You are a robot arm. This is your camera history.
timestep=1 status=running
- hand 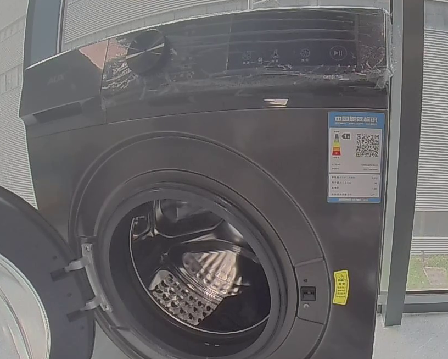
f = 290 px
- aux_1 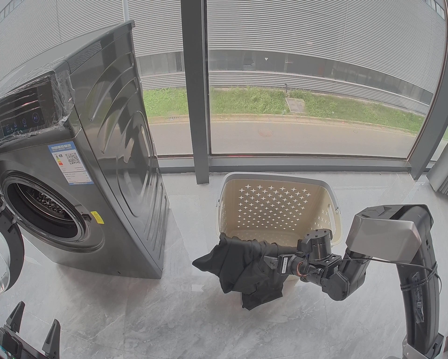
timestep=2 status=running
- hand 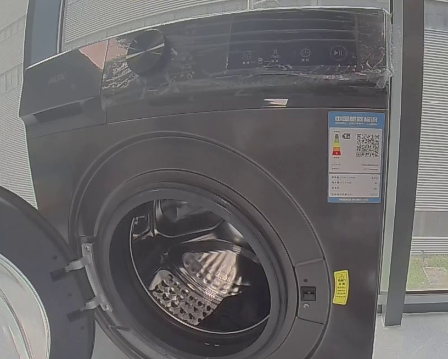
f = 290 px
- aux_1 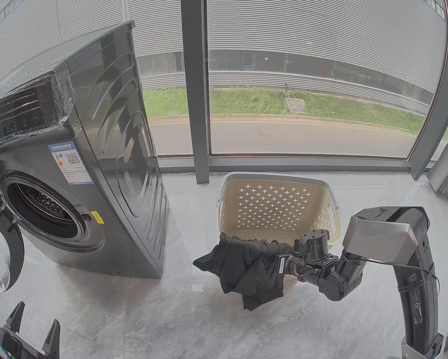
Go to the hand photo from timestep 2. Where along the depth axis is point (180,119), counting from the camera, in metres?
about 0.385 m
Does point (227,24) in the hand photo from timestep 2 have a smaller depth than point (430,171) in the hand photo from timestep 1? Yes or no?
yes
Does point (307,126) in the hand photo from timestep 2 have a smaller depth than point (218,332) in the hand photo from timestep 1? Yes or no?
yes
